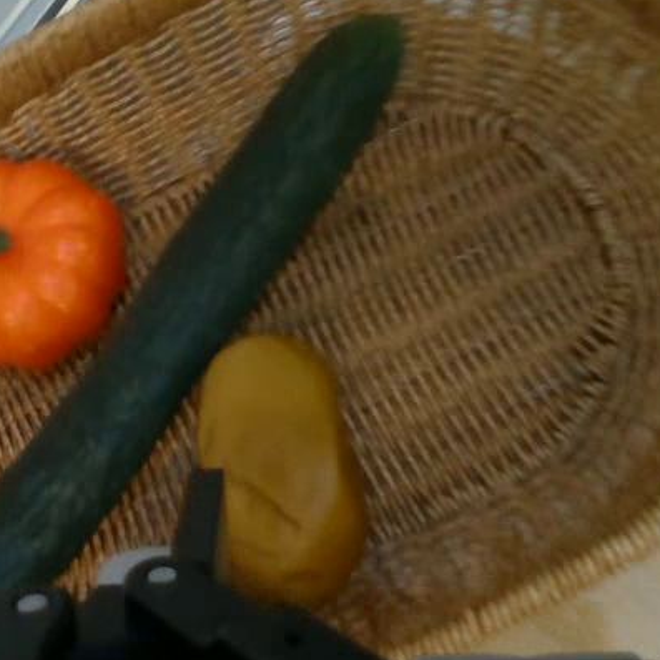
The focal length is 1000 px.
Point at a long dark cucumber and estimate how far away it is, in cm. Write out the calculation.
Pixel: (173, 323)
Edges: (91, 361), (170, 420)
Size in the image = √((170 − 91)² + (420 − 361)²) = 99 px
Physical size ≈ 3.4 cm
Depth = focal length × physical size / size in the image = 1000 × 3.4 / 99 = 34.3 cm
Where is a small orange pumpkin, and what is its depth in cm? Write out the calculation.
Pixel: (19, 260)
Edges: (21, 162), (21, 368)
Size in the image = 368 − 162 = 206 px
Physical size ≈ 8.1 cm
Depth = focal length × physical size / size in the image = 1000 × 8.1 / 206 = 39.3 cm
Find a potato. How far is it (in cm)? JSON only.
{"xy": [283, 464], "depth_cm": 31.4}
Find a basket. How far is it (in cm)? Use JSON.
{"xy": [524, 258], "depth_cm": 37.6}
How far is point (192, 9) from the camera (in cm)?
40.6
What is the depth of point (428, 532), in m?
0.341
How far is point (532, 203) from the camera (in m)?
0.384
